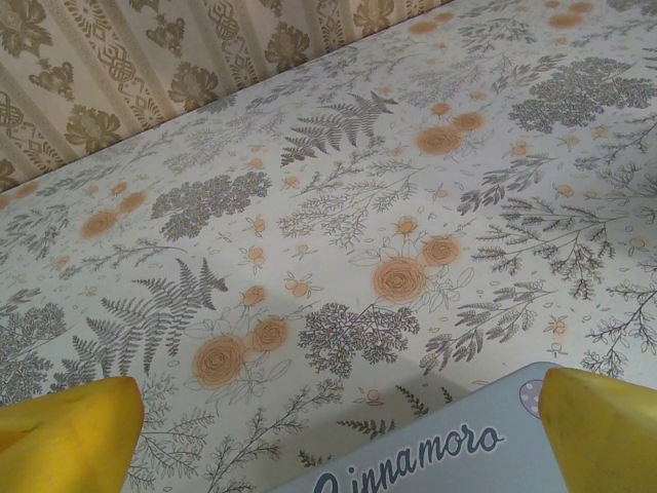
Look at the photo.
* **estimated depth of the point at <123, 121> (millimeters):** 528
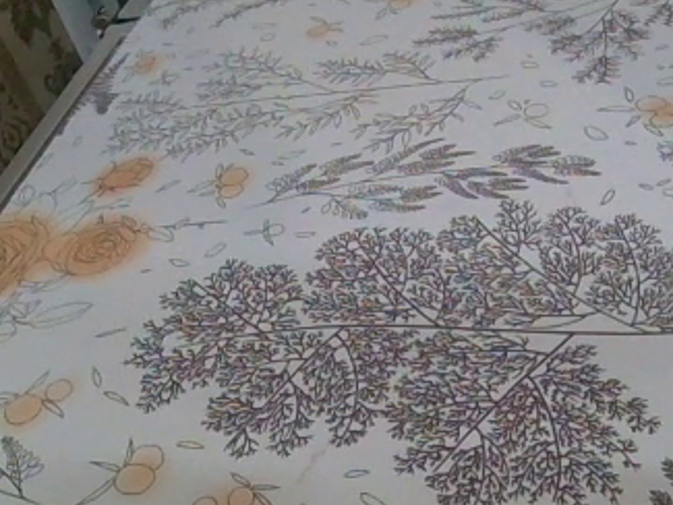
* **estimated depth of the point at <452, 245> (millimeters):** 240
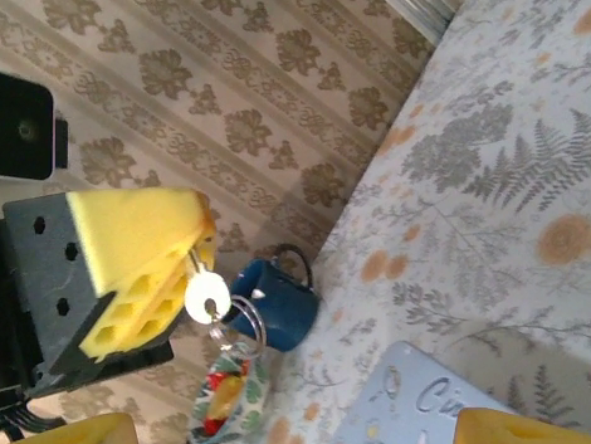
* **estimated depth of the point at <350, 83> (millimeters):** 761
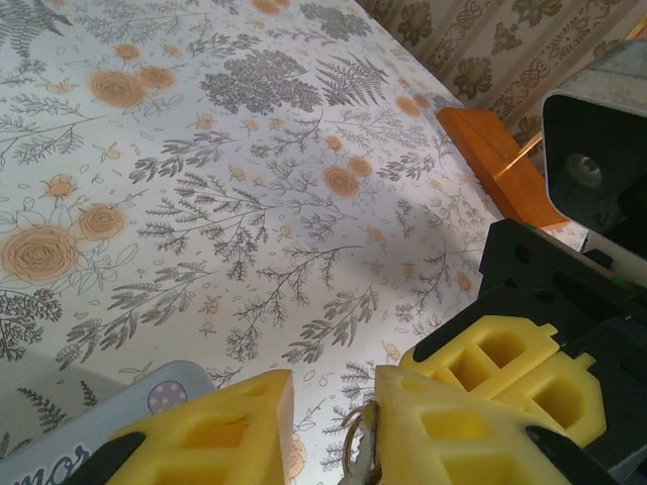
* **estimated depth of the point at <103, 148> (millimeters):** 307
